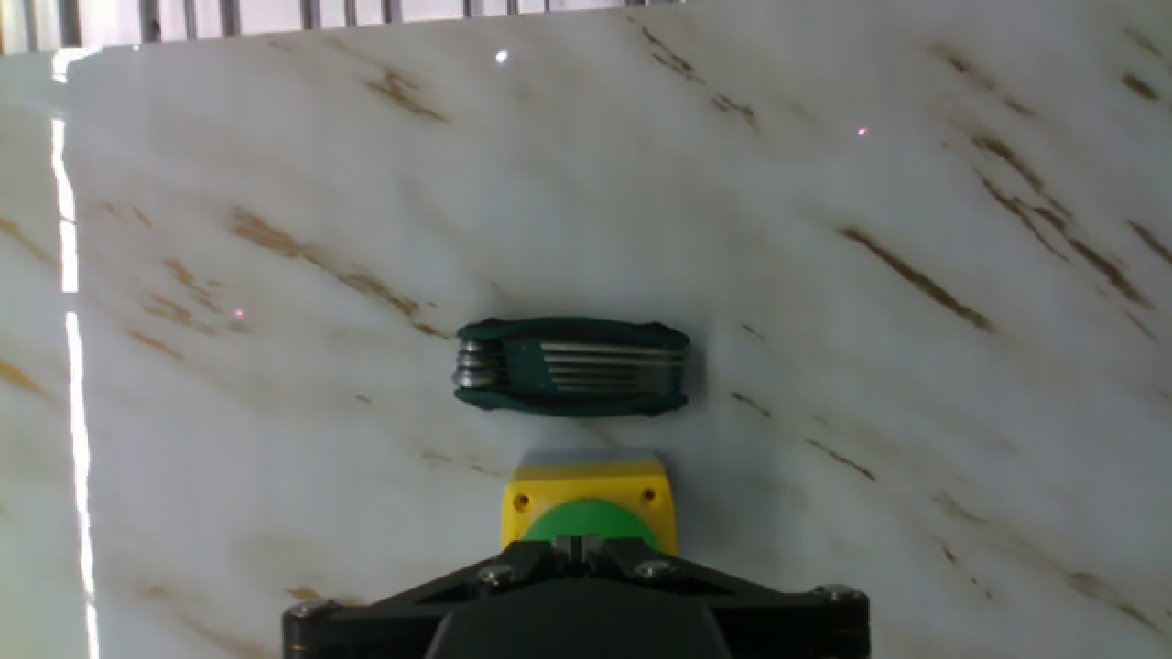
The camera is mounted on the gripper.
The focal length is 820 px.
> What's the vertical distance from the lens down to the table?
41.0 cm
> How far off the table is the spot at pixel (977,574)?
0.0 cm
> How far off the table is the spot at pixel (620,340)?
1.8 cm
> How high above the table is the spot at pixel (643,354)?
1.7 cm
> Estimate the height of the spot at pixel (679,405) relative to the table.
1.5 cm
